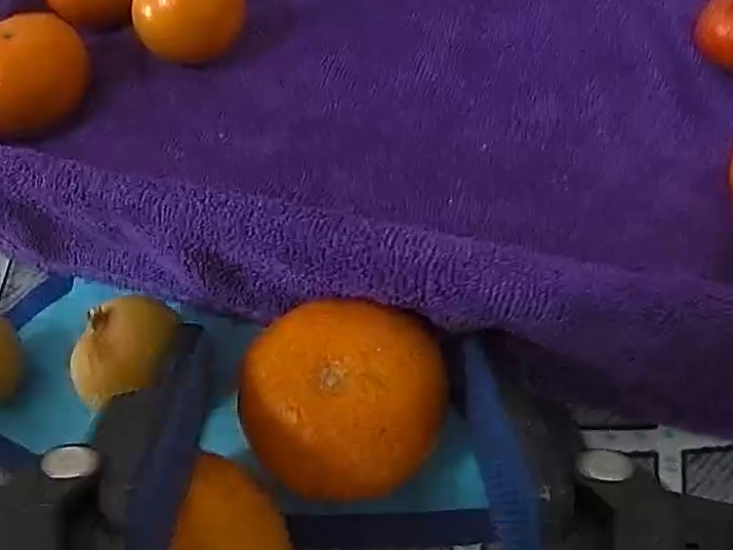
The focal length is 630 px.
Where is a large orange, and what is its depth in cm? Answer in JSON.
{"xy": [344, 397], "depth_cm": 10.1}
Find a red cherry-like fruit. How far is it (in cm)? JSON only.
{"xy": [731, 33], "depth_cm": 15.2}
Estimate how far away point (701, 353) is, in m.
0.10
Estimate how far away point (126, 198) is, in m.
0.12
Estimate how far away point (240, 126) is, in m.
0.17
